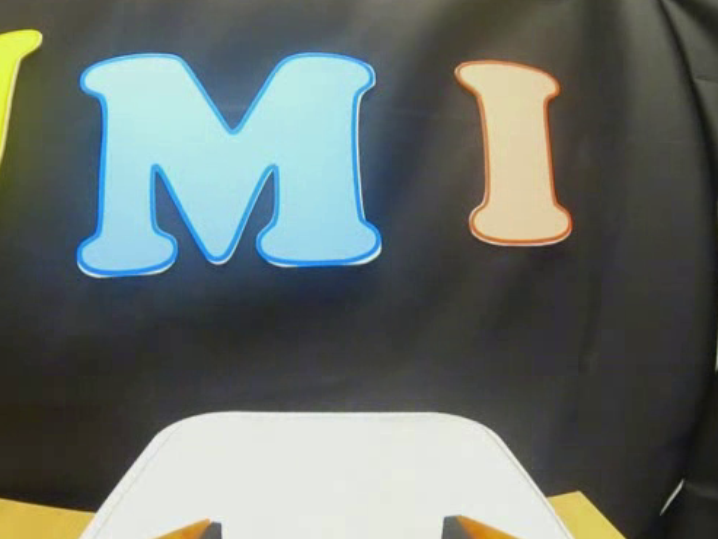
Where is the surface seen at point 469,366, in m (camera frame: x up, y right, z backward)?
(-0.140, 0.146, -0.578)

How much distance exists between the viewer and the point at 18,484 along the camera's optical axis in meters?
0.442

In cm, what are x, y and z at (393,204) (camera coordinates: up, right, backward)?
(8.7, 4.1, -53.9)

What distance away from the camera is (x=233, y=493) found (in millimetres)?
184

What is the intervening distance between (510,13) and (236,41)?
15.49 inches

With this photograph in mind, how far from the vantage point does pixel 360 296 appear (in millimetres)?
536

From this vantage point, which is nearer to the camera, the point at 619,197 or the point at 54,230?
the point at 54,230

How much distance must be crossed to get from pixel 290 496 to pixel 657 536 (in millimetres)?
919

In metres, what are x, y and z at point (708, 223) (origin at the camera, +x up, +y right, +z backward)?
(0.115, 0.602, -0.630)

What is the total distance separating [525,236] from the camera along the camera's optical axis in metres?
0.584

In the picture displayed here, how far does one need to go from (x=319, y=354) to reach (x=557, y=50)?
608 millimetres

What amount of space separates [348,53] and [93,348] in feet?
1.641

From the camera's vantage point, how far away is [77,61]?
43.0cm

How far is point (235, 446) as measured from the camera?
0.234 m

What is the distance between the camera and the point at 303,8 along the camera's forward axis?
1.627ft

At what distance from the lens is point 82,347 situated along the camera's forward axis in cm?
45.9

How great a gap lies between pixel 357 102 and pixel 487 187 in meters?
0.199

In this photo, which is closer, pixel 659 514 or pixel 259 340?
pixel 259 340

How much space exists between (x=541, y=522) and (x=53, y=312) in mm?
525

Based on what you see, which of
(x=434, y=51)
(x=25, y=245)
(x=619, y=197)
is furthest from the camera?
(x=619, y=197)

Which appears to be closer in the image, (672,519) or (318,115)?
(318,115)

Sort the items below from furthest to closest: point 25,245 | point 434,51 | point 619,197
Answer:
point 619,197 → point 434,51 → point 25,245

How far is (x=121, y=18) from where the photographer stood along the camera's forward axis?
43.9 cm
